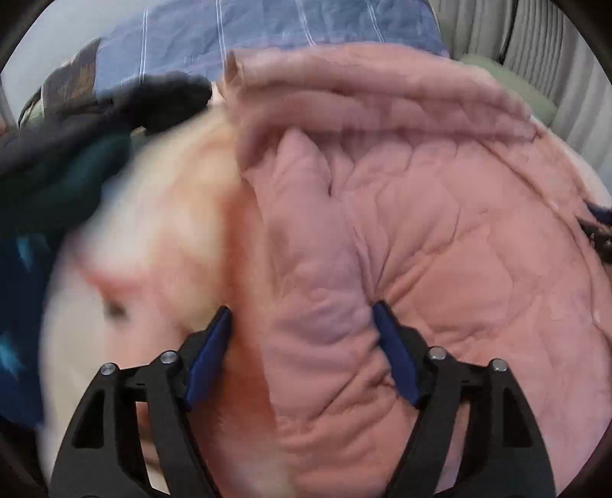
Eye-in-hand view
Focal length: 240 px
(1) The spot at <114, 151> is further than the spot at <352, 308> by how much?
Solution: about 7.2 cm
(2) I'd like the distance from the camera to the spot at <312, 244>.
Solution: about 9.9 cm
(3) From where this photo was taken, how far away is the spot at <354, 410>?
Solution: about 7.8 cm
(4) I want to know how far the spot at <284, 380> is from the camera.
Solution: about 8.5 cm
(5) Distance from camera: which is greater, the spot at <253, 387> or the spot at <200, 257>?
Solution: the spot at <200, 257>
